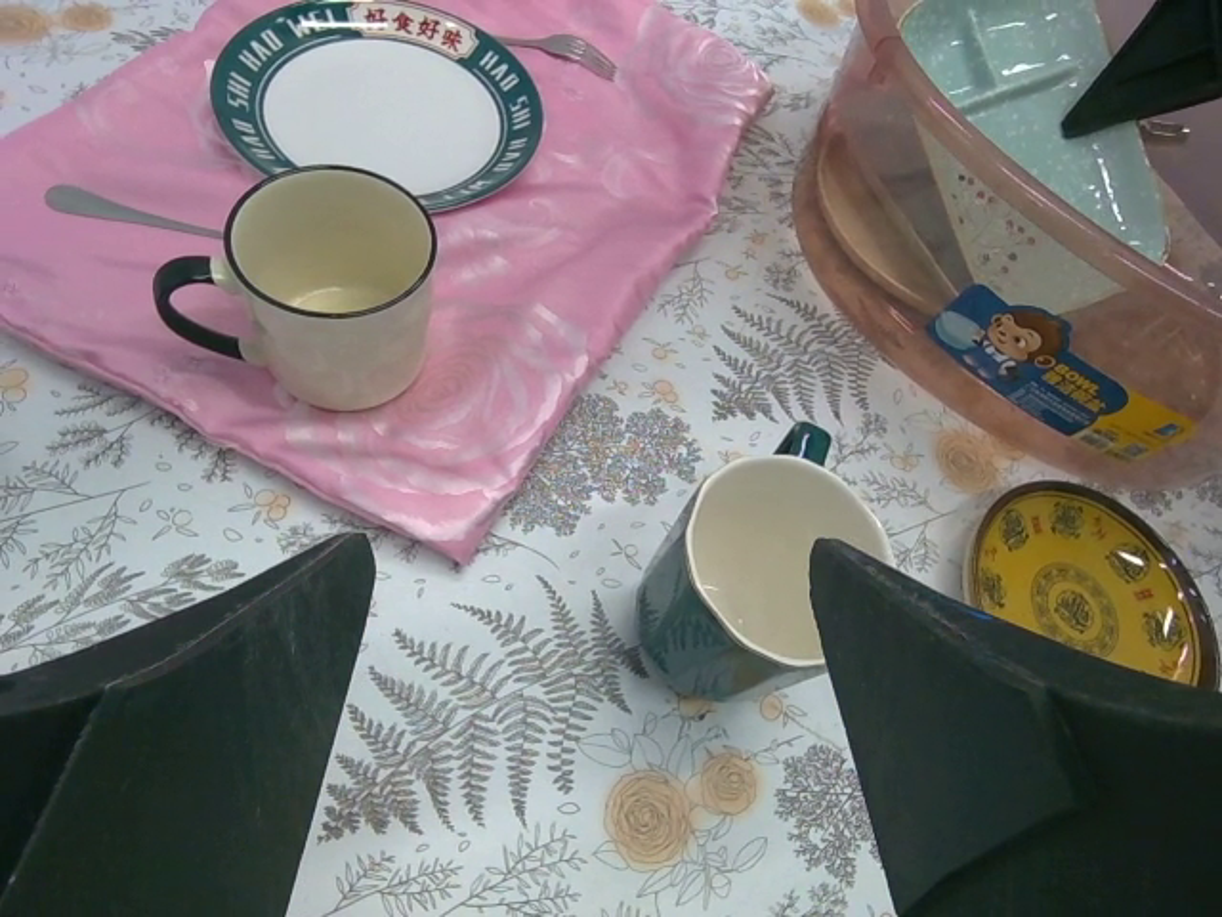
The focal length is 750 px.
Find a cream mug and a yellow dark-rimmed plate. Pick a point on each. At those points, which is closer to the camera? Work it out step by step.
Cream mug: pixel (329, 258), depth ≈ 37.8 cm
Yellow dark-rimmed plate: pixel (1062, 564), depth ≈ 42.5 cm
Compare the depths: 37.8 < 42.5
Closer: cream mug
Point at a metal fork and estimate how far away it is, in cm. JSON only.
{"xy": [575, 48], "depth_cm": 54.8}
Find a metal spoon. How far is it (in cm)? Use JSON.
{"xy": [65, 199], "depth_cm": 40.5}
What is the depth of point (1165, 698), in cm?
7.2
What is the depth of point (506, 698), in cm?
33.8
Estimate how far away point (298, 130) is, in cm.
45.6
